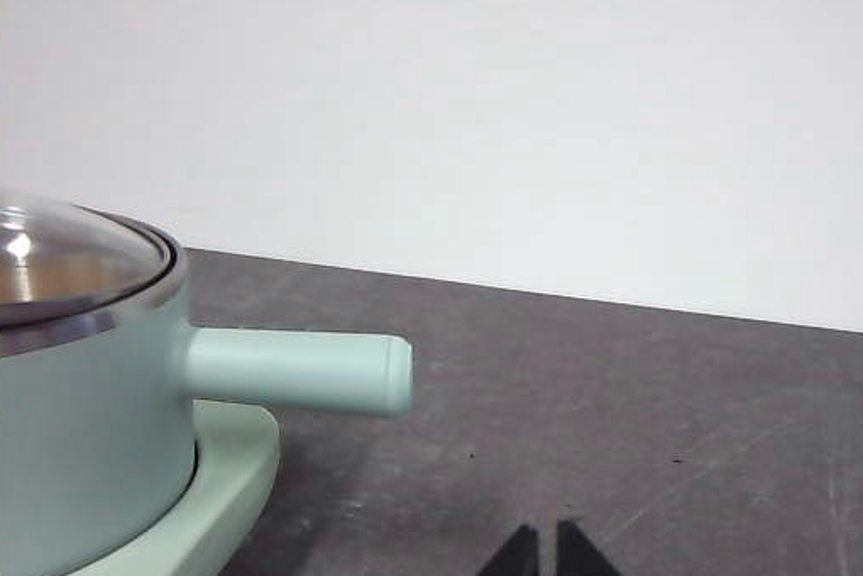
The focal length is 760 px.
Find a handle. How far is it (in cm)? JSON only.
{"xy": [303, 371], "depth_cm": 27.2}
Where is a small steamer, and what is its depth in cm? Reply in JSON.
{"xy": [82, 436], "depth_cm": 23.7}
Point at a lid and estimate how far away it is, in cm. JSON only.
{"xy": [65, 270], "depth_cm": 31.3}
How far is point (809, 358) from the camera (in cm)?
66.4
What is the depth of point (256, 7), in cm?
66.2
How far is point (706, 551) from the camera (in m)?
0.39
